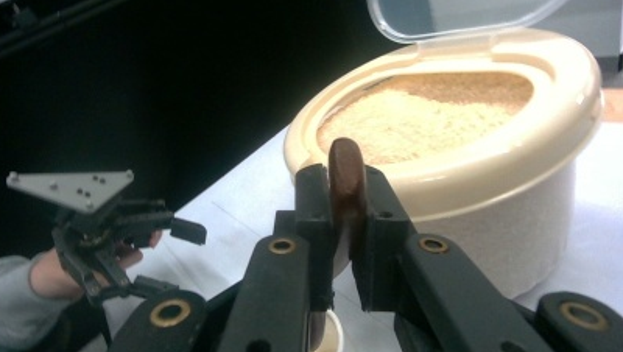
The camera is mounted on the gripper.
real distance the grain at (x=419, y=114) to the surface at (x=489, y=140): 9.9 cm
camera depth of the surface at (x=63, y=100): 96.5 cm
